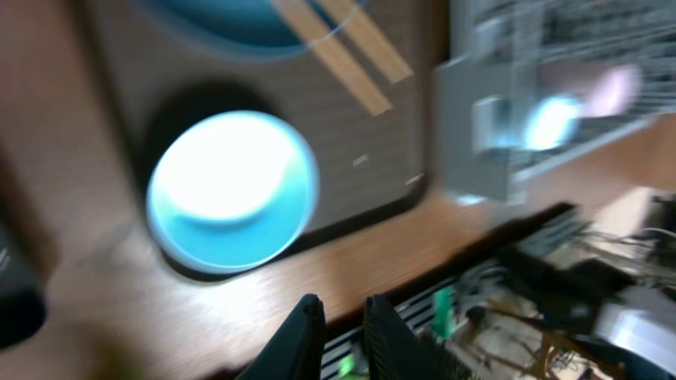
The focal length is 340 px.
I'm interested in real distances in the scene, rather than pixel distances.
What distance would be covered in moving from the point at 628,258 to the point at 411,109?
2.872 m

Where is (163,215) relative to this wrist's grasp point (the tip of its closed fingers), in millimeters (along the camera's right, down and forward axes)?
(-128, -15, 154)

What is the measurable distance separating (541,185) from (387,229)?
0.306 metres

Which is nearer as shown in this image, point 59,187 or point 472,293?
point 59,187

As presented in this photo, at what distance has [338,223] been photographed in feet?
1.192

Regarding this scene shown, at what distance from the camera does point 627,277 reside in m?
0.401

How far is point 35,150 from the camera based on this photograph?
225 millimetres

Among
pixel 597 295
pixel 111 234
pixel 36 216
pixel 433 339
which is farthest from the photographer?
pixel 433 339

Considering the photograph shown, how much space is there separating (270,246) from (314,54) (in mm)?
170

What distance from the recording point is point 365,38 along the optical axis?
0.321 m

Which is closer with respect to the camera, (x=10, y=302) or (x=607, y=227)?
(x=10, y=302)

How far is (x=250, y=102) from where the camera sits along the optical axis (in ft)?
0.937

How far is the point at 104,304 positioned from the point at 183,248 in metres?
0.089

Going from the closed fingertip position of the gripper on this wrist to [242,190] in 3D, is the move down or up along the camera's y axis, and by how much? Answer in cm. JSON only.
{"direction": "up", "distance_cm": 3.4}

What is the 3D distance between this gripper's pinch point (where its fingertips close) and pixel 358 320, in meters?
0.344

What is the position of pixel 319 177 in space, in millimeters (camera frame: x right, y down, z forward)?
(-21, -12, 337)

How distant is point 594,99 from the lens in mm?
365

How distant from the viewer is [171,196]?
10.58 inches

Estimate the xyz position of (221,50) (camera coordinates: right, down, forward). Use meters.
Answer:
(-0.092, -0.108, 0.264)

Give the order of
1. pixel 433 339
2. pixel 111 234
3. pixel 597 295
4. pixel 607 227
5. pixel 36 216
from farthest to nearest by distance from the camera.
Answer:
pixel 607 227 → pixel 433 339 → pixel 597 295 → pixel 111 234 → pixel 36 216

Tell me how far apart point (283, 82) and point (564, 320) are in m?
0.421

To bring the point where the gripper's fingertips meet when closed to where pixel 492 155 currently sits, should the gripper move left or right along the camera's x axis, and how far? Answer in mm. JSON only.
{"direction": "right", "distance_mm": 159}

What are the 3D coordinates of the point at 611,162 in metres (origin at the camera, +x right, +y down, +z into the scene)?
(0.517, -0.055, 0.649)

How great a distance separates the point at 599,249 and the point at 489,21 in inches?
106.47

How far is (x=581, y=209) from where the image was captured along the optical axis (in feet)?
2.110

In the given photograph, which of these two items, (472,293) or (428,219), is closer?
(428,219)

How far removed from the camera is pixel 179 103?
0.851 feet
